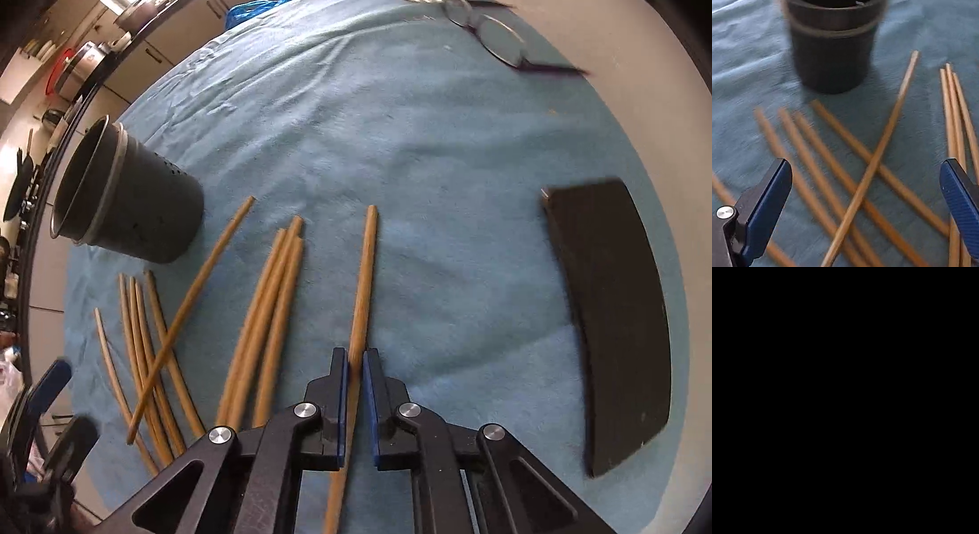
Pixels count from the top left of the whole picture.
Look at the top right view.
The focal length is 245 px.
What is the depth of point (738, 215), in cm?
7.2
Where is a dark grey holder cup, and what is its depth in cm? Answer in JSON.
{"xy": [833, 40], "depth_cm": 15.8}
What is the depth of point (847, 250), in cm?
14.9
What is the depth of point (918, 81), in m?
0.236
